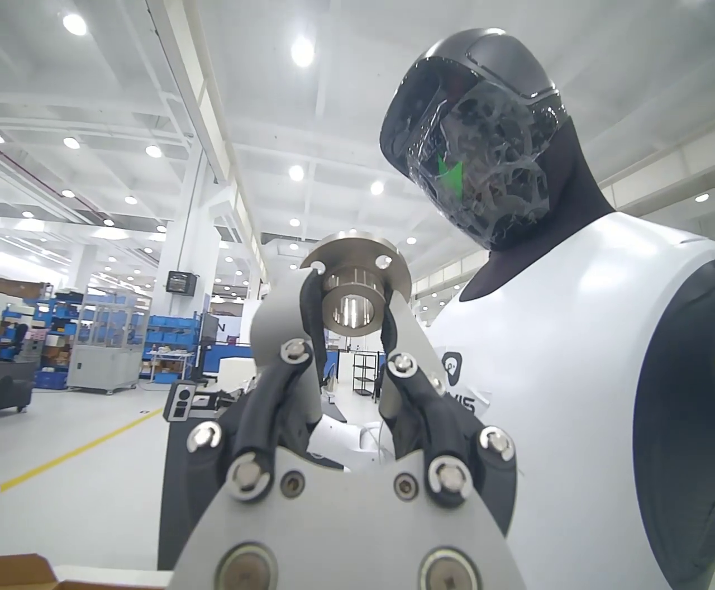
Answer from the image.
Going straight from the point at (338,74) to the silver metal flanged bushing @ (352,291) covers 166.9 inches.
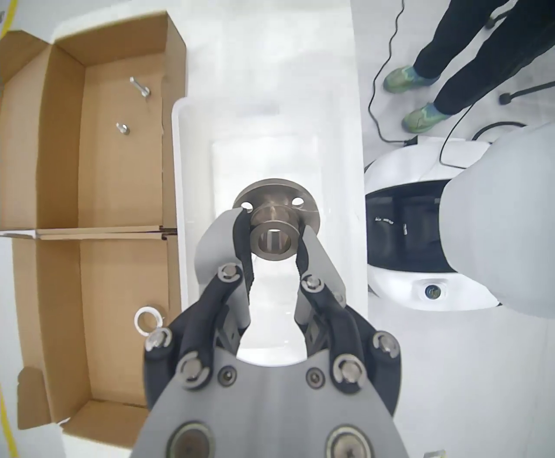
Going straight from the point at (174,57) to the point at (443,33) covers 39.8 inches.
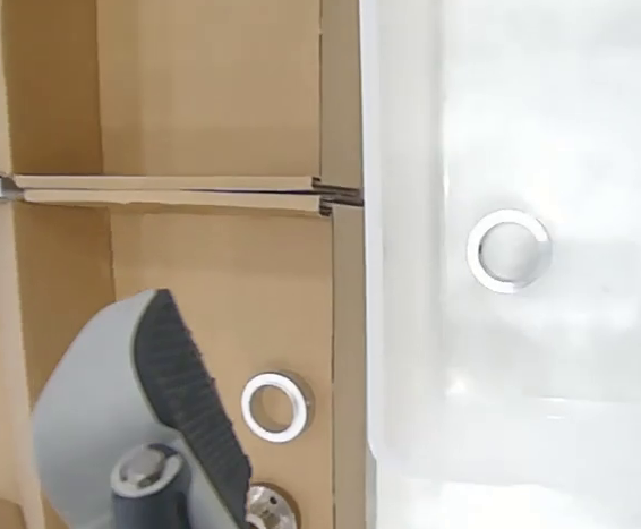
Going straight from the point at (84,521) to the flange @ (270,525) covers 13.2 inches.
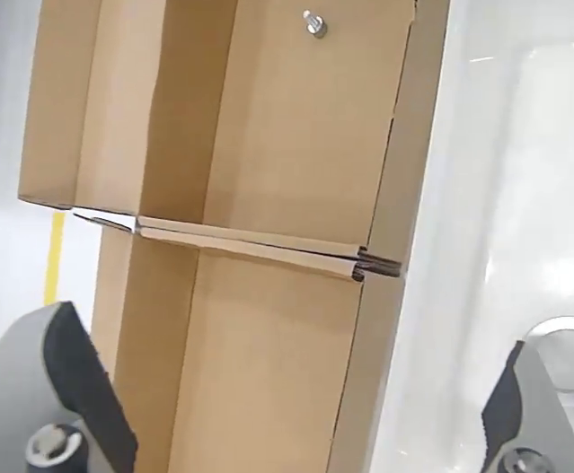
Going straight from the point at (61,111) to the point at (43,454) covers 21.5 inches.
